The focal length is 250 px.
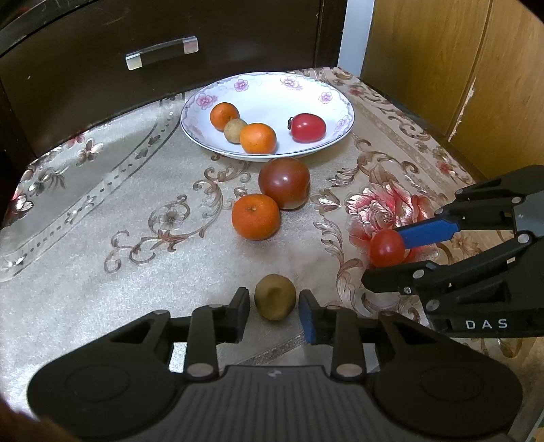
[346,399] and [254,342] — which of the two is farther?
[254,342]

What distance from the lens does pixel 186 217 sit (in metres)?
0.205

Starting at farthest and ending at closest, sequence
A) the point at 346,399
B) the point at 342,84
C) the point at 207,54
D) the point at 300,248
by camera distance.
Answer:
the point at 342,84 > the point at 207,54 > the point at 300,248 > the point at 346,399

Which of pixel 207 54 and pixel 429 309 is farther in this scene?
pixel 207 54

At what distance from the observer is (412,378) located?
0.050m

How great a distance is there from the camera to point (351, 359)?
6.2cm

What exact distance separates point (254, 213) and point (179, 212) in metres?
0.074

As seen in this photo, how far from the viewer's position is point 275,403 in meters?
0.047

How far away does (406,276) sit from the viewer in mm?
131

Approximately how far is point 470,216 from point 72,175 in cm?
39.0

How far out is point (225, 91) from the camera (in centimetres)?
27.9

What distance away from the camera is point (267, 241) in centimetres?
19.5

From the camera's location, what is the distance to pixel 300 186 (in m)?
0.188

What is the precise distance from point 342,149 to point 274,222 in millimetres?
130

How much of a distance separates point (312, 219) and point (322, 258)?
0.036m

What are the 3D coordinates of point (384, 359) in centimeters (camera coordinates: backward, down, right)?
(-7.4, 4.3, 3.8)

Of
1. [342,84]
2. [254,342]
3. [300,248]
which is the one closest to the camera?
[254,342]

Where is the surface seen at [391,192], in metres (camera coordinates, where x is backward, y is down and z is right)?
(-0.223, -0.042, 0.113)

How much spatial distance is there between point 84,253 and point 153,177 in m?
0.101

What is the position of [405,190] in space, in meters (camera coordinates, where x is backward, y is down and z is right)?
(-0.225, -0.045, 0.131)

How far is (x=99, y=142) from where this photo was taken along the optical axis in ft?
0.828

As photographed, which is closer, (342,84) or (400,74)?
(342,84)

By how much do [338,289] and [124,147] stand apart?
278 millimetres
